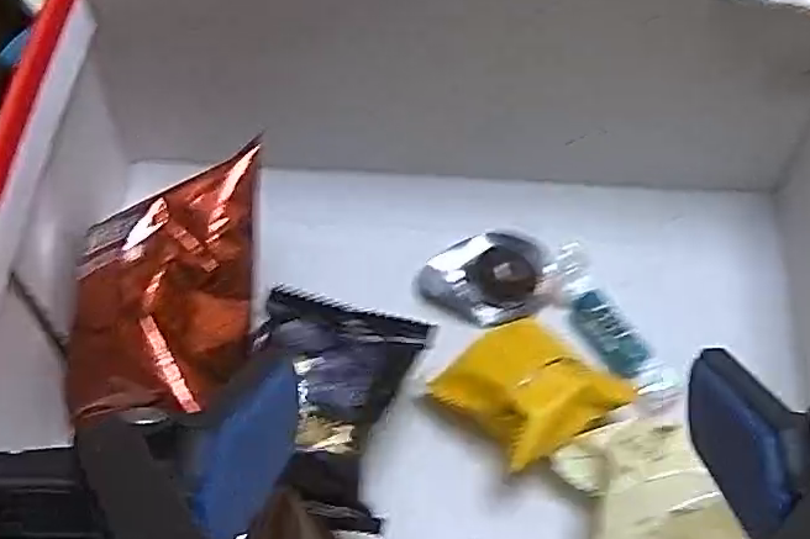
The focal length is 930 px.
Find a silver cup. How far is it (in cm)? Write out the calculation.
Pixel: (488, 281)
Edge pixels: (422, 299), (554, 260)
Apparent size = √((554 - 422)² + (299 - 260)²) = 138 px
Actual size ≈ 5.1 cm
Depth = focal length · actual size / apparent size = 930 · 5.1 / 138 = 34.4 cm
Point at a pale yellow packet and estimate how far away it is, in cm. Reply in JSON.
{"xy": [658, 492], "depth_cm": 25.4}
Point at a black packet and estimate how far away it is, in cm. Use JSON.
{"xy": [337, 375], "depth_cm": 26.6}
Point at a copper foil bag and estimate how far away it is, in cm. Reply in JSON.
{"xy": [167, 281], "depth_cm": 26.7}
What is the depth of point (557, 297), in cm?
33.9
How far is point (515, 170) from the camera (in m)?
0.36
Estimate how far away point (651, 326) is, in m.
0.34
